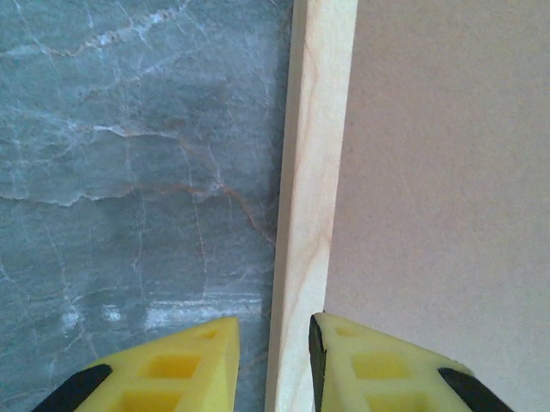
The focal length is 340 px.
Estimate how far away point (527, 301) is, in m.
0.153
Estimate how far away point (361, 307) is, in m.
0.134
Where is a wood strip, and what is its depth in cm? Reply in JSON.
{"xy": [323, 23], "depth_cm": 9.8}
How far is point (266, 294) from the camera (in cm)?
12.9
